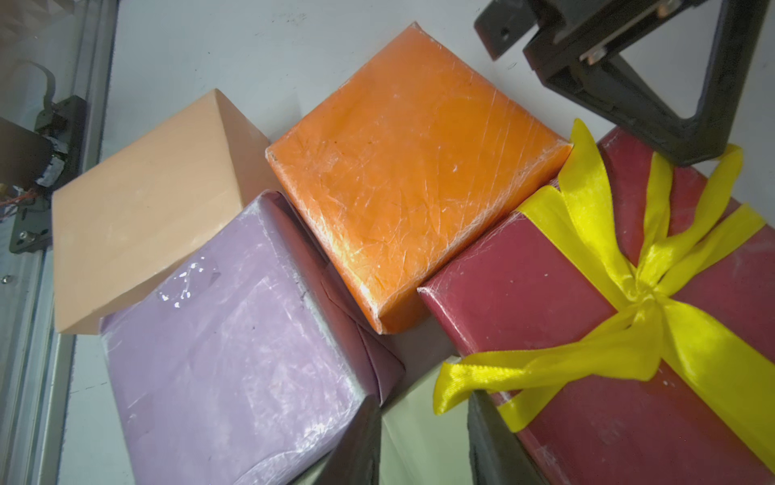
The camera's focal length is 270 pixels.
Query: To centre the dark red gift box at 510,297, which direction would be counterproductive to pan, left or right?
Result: Left
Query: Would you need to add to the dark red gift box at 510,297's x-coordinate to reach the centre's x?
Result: No
